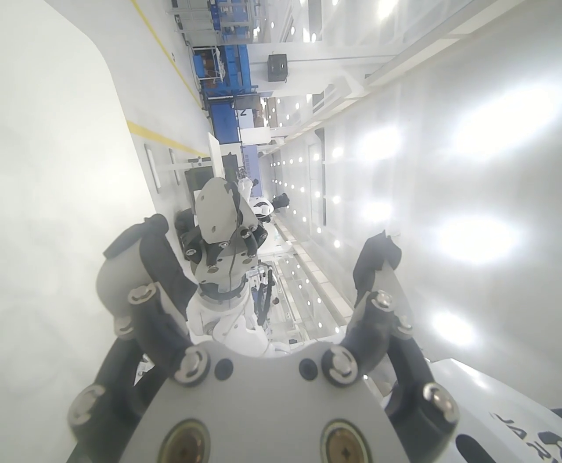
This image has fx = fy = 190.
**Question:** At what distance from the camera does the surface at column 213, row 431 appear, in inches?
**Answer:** 2.0

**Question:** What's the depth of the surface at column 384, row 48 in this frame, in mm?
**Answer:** 3632

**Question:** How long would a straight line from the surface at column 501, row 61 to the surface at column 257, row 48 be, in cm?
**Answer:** 447.3

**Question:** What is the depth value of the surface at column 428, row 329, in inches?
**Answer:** 130.1

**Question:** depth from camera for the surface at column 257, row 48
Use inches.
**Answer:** 179.9

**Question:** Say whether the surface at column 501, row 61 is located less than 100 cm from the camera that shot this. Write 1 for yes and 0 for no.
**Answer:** 0

